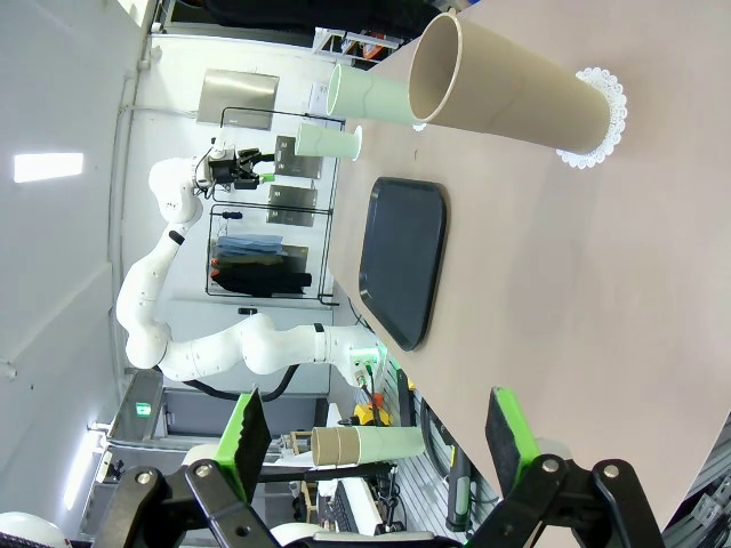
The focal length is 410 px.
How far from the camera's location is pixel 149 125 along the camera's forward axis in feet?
12.931

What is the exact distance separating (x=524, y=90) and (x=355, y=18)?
2.500m

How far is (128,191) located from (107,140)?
81.2 centimetres

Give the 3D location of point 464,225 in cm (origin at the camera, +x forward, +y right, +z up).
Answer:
(52.5, 12.5, 8.0)

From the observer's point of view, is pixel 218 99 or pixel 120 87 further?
pixel 218 99

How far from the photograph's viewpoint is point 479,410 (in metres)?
0.463

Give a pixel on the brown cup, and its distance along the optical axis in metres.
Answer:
[508,86], 0.247 metres

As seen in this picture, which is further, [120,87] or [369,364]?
[120,87]

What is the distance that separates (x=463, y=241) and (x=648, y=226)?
0.920 ft

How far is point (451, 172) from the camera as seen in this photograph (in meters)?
0.563

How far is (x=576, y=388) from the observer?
1.066 ft

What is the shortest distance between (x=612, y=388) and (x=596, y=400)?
2.1 centimetres

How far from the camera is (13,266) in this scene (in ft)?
6.109

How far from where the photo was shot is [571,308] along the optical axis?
0.339 meters

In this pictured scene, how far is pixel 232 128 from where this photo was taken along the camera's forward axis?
166.64 inches

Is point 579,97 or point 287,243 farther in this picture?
point 287,243

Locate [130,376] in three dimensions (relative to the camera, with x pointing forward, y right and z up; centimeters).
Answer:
(454.8, -295.8, -111.6)

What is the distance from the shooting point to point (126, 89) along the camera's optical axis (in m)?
3.475
